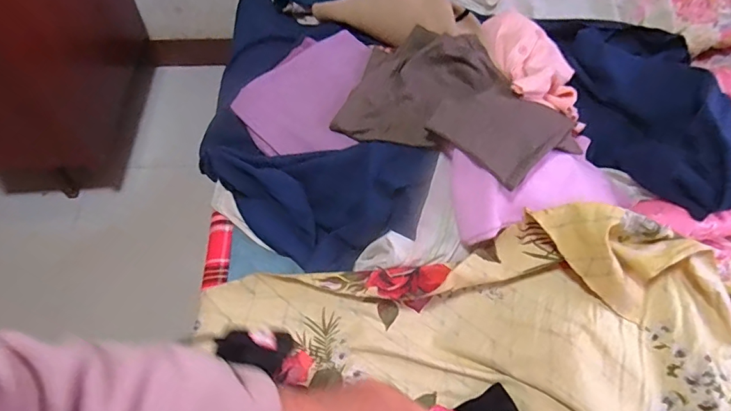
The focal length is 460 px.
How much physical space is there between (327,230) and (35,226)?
4.213 feet

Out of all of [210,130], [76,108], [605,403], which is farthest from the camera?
[76,108]

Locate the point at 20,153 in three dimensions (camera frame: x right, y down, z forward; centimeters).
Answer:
(-139.8, -20.9, 184.7)

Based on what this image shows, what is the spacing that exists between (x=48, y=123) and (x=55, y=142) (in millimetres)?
110

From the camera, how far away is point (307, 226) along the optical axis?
2.305 feet

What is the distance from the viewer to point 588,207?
574 millimetres

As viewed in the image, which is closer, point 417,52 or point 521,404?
point 521,404

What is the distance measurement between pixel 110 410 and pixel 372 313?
0.38 meters

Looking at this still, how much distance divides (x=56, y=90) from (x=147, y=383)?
6.346 feet

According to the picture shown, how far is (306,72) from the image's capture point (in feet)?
2.48

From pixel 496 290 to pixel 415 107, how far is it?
30.1 centimetres

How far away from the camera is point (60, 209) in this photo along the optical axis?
1.46 metres

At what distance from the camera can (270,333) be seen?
42.5 cm

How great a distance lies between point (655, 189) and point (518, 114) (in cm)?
23.3

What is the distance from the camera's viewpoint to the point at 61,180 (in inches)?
56.89

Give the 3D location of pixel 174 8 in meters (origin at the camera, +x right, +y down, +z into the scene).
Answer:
(-0.688, -0.711, 1.639)

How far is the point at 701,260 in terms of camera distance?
0.60 metres

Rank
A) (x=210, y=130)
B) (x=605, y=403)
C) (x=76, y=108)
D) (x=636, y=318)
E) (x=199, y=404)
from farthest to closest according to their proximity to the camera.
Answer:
1. (x=76, y=108)
2. (x=210, y=130)
3. (x=636, y=318)
4. (x=605, y=403)
5. (x=199, y=404)

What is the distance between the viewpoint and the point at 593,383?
1.830 feet

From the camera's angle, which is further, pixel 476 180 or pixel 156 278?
pixel 156 278

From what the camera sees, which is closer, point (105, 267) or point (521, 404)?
point (521, 404)

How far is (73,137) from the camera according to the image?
199.9 cm

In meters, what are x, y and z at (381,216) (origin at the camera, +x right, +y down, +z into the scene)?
(0.024, 0.015, 0.662)
